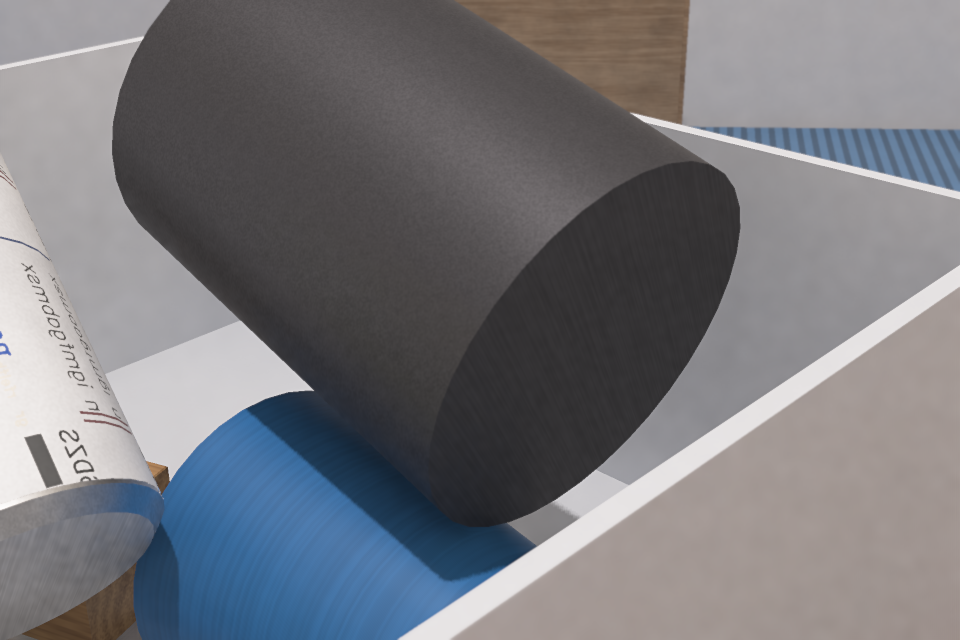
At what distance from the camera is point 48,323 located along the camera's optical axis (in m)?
0.26

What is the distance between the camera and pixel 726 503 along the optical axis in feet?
0.66

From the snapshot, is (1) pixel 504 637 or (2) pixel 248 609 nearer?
(1) pixel 504 637

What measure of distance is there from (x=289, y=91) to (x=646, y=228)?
0.245 ft

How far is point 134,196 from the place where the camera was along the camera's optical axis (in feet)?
0.94

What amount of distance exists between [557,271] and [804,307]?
12.8cm

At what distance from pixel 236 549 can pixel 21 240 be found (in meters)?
0.08

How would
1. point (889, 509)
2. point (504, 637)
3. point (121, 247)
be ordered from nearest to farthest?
point (504, 637) < point (889, 509) < point (121, 247)

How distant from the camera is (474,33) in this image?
260 mm

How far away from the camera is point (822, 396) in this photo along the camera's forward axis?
217 mm

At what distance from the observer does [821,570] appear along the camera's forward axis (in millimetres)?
241

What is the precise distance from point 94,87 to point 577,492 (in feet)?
0.69

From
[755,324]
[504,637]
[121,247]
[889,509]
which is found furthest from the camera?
[121,247]

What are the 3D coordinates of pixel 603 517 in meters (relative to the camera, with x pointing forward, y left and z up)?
(0.180, -0.017, -0.028)

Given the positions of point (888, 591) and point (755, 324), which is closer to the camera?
point (888, 591)

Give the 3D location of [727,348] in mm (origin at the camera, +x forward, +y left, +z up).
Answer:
(355, -69, -8)

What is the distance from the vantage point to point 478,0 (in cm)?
195.7

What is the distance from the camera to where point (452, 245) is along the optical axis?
224 mm

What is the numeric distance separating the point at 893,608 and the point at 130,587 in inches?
7.52

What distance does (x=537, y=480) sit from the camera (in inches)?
10.64

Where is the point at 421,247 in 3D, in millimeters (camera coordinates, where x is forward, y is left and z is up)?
(227, 10, 13)

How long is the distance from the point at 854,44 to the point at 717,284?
3.37 meters

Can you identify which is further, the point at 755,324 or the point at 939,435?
the point at 755,324
